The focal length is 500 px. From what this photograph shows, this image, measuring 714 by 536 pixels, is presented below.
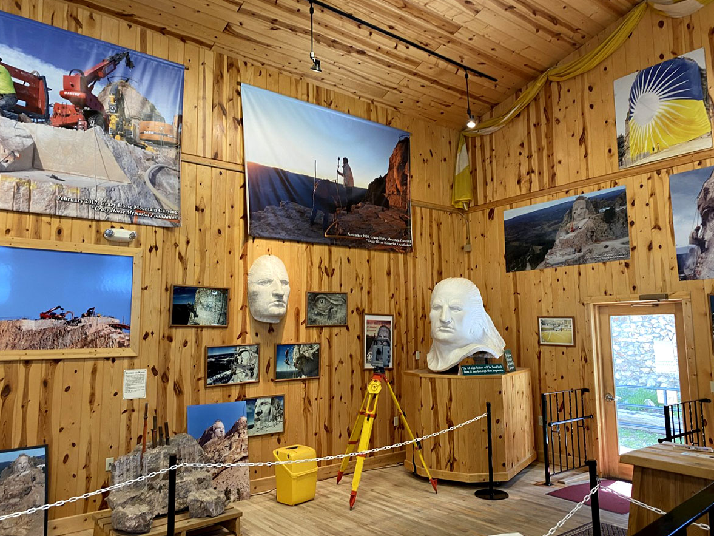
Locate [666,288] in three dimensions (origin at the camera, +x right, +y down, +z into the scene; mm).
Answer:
(3440, 229, 5604)

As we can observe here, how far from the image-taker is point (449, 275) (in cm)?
771

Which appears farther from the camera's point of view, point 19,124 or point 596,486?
point 19,124

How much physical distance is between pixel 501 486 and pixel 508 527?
1.21m

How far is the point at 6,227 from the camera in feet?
14.0

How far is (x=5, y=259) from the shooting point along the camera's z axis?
4.21 meters

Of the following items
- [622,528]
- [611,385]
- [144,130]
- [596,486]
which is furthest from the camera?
[611,385]

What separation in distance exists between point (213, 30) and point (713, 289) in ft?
19.4

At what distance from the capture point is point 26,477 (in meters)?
4.09

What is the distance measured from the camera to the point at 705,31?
5.47 m

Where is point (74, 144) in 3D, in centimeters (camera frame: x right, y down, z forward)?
(-259, -113, 459)

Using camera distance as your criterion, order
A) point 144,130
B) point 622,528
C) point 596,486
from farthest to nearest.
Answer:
point 144,130
point 622,528
point 596,486

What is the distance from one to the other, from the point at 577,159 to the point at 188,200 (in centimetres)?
487

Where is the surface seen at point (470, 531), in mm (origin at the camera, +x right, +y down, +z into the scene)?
(952, 2210, 4219)

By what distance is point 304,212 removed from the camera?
6.08 metres

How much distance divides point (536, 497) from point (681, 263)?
116 inches

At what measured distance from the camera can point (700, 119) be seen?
18.0 ft

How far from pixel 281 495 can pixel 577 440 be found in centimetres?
372

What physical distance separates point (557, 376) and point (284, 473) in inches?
146

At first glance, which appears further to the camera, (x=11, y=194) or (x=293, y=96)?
(x=293, y=96)

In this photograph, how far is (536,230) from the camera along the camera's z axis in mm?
6945

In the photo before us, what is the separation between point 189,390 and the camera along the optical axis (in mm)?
5088

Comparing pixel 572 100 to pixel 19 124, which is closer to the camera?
pixel 19 124
